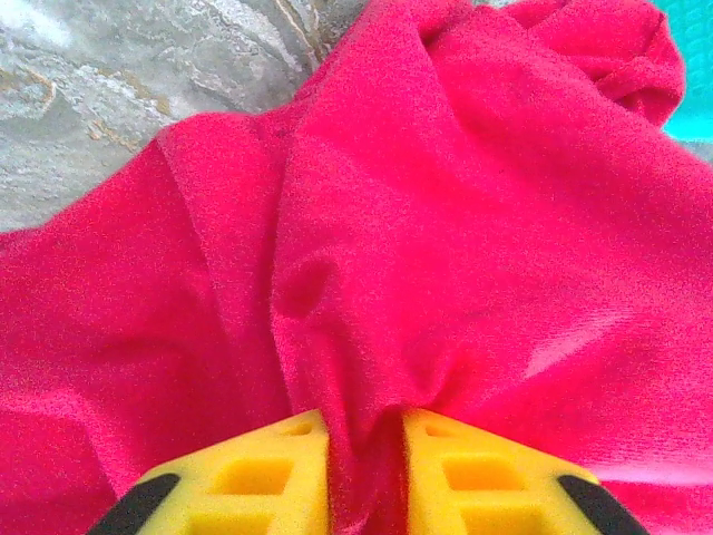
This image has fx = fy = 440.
For the fingers to line up with the red cloth @ (x=464, y=233), the hand should shift 0.026 m right.
In the wrist view, the vertical jog that puts the tool tip in line with the red cloth @ (x=464, y=233) is 0.029 m up.
Depth-wise, along the approach, the teal basket @ (x=694, y=116) lies in front of the fingers by 0.270 m.
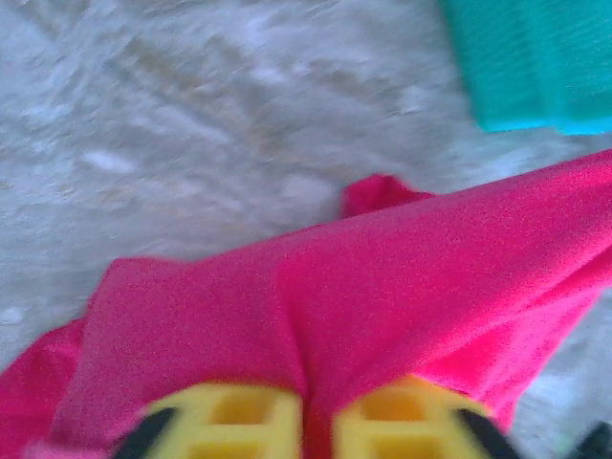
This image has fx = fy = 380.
For the fingers to line up with the teal basket @ (x=534, y=57), the hand should shift 0.211 m right.
In the wrist view, the vertical jog that puts the tool tip in line with the teal basket @ (x=534, y=57) is 0.067 m up.
Depth-wise, along the approach, the teal basket @ (x=534, y=57) lies in front of the fingers by 0.330 m.
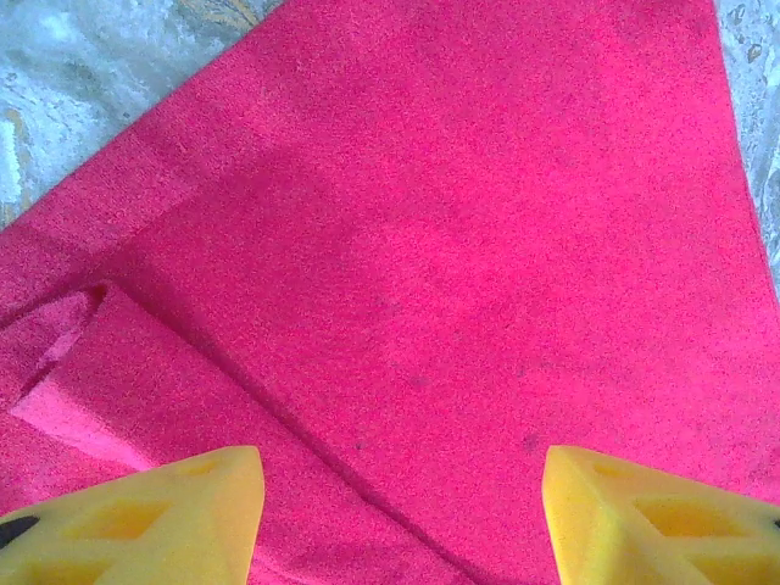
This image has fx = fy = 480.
For the fingers to line up with the red cloth @ (x=421, y=244), the hand should shift 0.006 m right.
In the wrist view, the vertical jog that puts the tool tip in line with the red cloth @ (x=421, y=244) is 0.015 m up.
Depth-wise, along the approach, the red cloth @ (x=421, y=244) lies in front of the fingers by 0.089 m.
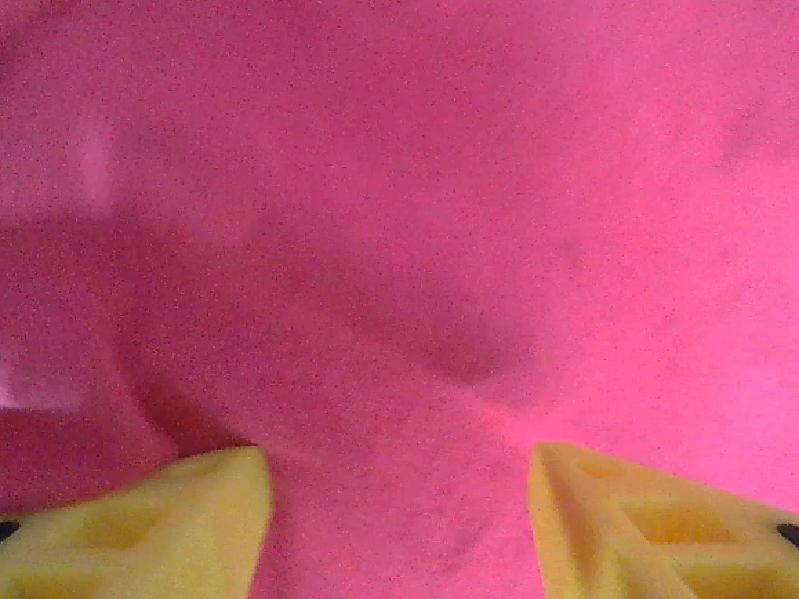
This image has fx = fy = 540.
In the wrist view, the vertical jog that puts the tool tip in line with the red cloth @ (x=392, y=213) is 0.042 m up.
Depth-wise, along the approach, the red cloth @ (x=392, y=213) lies in front of the fingers by 0.015 m.
